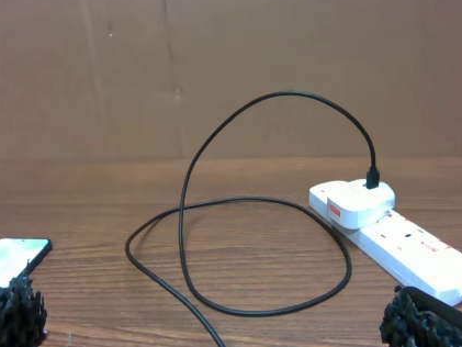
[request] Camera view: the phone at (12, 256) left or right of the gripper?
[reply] left
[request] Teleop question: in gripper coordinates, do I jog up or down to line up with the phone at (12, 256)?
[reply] down
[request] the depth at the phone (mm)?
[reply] 413
